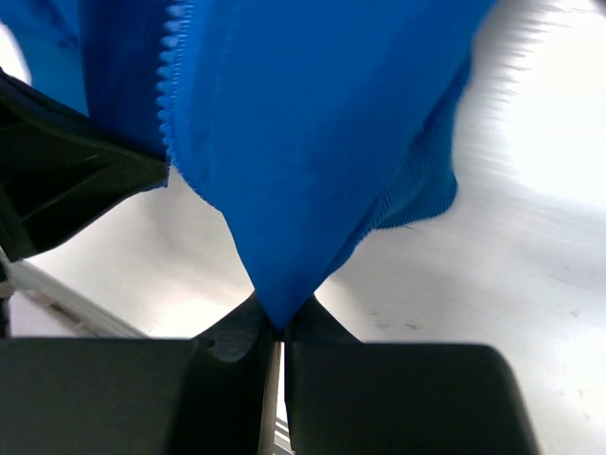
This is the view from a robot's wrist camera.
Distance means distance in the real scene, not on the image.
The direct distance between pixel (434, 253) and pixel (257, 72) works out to 5 inches.
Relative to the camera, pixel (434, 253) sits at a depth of 7 inches.
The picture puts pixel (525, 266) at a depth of 6 inches.
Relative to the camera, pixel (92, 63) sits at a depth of 7 inches.
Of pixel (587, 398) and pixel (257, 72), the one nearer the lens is pixel (257, 72).
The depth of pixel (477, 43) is 6 inches.
